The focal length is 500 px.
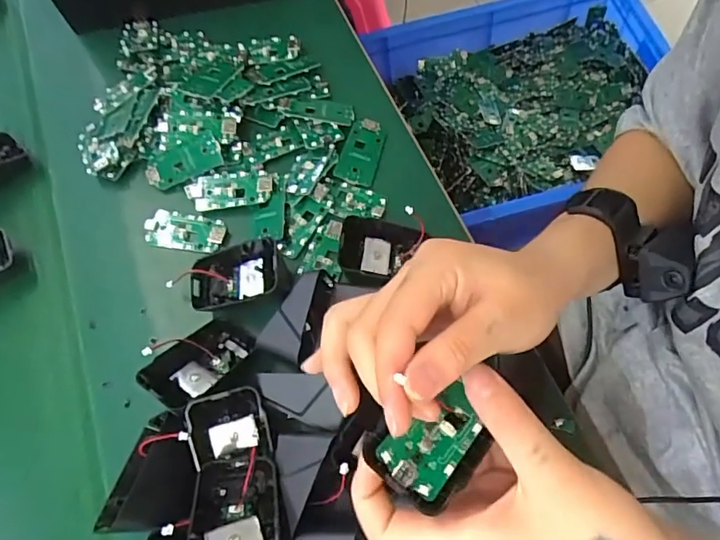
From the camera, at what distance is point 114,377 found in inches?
14.66

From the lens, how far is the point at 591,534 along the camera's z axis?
188 millimetres

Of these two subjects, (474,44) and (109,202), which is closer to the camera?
(109,202)

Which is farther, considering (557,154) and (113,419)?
(557,154)

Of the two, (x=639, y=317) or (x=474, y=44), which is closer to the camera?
(x=639, y=317)

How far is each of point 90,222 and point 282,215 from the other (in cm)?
16.2

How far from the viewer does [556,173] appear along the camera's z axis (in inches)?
28.16

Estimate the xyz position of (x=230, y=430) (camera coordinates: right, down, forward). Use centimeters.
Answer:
(-8.3, 10.5, 33.4)

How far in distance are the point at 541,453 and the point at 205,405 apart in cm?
20.3

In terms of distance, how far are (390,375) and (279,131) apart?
305 millimetres

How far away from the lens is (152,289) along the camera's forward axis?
1.294 feet

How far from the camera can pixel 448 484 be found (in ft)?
0.703

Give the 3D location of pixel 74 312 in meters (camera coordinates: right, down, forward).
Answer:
(-0.218, 0.033, 0.405)

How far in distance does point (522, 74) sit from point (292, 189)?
2.038ft

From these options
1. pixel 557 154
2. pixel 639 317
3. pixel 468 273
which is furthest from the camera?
pixel 557 154

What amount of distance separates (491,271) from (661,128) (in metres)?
0.203

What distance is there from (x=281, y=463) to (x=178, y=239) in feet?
0.662

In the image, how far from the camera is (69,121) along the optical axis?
0.472m

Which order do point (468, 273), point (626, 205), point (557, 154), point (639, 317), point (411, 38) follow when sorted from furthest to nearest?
point (411, 38), point (557, 154), point (639, 317), point (626, 205), point (468, 273)

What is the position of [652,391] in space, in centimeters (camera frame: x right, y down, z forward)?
(22.0, 9.1, 35.7)

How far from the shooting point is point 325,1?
1.698 feet

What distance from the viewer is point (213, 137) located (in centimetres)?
43.0

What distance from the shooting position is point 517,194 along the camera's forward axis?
704 mm
